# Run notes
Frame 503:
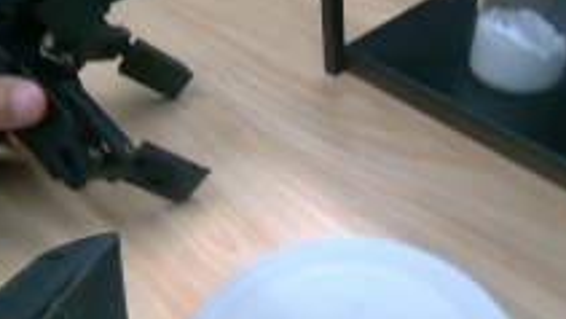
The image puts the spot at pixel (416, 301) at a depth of 91 mm.
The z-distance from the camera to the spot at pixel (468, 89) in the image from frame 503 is 337 mm.
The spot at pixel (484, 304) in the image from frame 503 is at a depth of 89 mm.
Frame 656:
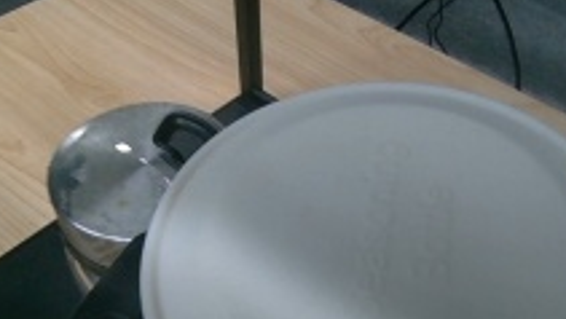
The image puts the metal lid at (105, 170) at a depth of 160 mm.
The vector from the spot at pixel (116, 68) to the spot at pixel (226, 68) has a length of 70 mm.
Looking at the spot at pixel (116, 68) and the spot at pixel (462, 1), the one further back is the spot at pixel (462, 1).
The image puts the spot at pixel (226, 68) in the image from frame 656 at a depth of 391 mm.
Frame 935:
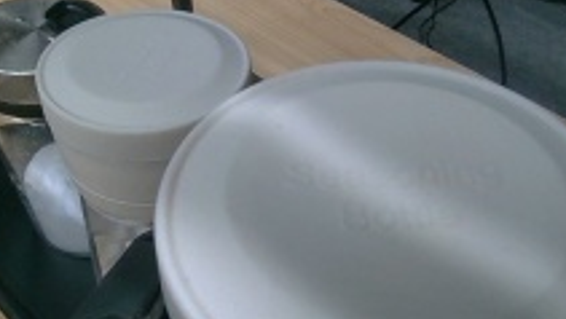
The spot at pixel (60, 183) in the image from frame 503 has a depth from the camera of 323 mm.
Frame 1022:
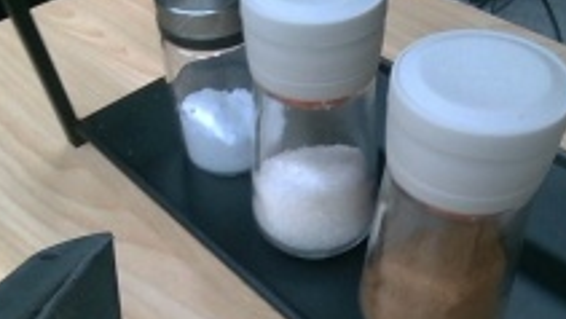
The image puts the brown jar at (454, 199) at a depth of 183 mm.
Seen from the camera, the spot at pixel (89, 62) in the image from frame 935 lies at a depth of 158 mm.
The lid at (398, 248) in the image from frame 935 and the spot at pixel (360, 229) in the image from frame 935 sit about 5 mm from each other.
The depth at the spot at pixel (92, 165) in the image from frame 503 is 250 mm.
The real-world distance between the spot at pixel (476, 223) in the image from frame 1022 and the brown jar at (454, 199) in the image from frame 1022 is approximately 15 mm.
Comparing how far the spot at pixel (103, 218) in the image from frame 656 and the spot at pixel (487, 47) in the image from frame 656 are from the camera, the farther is the spot at pixel (487, 47) in the image from frame 656.
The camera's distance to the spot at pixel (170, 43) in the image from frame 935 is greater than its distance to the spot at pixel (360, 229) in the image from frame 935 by 102 mm.
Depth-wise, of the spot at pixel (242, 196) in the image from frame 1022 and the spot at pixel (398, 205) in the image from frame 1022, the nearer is the spot at pixel (398, 205) in the image from frame 1022.
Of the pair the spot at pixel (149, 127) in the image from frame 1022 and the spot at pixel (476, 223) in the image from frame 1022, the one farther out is the spot at pixel (149, 127) in the image from frame 1022.
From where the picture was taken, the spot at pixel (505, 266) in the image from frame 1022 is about 215 mm away.
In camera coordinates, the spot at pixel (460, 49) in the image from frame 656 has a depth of 1618 mm.
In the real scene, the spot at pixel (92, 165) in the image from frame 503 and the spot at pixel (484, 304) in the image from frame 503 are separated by 197 mm, point to point.
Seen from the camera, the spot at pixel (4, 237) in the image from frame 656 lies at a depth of 292 mm.
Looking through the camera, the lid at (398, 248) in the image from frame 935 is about 63 mm away.
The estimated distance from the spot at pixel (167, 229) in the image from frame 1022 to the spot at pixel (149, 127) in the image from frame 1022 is 79 mm.
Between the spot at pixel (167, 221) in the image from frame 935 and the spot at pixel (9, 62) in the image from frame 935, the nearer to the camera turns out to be the spot at pixel (167, 221) in the image from frame 935.
